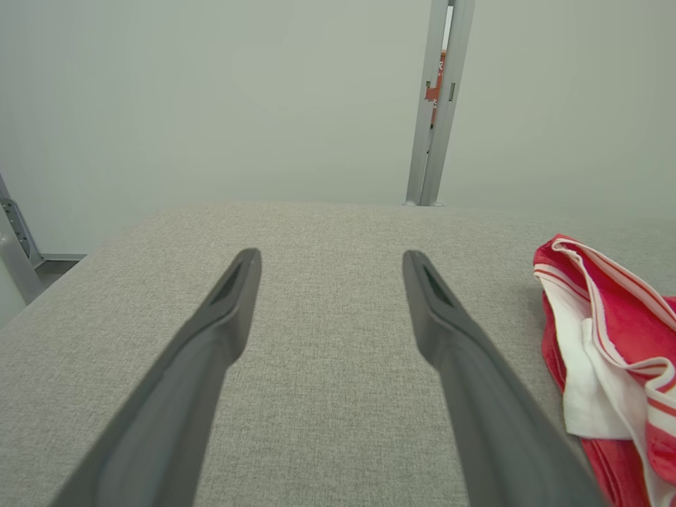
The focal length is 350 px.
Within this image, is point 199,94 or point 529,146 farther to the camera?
point 529,146

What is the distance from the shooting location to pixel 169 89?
0.678 m

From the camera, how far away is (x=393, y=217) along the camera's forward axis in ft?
1.457

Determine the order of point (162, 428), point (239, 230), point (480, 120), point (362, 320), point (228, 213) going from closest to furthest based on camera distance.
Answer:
point (162, 428) < point (362, 320) < point (239, 230) < point (228, 213) < point (480, 120)

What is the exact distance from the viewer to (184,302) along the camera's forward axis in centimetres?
29.5

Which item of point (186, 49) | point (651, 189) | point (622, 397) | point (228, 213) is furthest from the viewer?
point (651, 189)

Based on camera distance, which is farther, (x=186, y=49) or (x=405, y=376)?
(x=186, y=49)

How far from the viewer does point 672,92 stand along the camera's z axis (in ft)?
2.294

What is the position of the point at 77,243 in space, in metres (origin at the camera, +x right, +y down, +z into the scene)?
(-0.689, -0.027, 0.867)

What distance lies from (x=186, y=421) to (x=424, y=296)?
5.9 cm

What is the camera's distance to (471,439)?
0.064 m

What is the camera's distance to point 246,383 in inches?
9.07

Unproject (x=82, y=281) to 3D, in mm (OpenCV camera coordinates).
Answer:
(-258, 28, 333)

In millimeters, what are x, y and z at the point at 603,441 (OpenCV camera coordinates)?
(151, 107, 198)

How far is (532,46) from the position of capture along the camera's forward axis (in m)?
0.654

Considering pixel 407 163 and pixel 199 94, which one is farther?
pixel 407 163

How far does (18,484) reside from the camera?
0.174 metres

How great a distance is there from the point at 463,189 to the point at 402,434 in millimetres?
706

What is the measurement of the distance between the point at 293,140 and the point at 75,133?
0.489 m

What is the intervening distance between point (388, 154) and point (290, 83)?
0.844ft

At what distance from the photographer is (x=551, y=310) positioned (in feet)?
0.842

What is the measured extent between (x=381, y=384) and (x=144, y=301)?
217mm

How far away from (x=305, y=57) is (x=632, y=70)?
65.5 centimetres
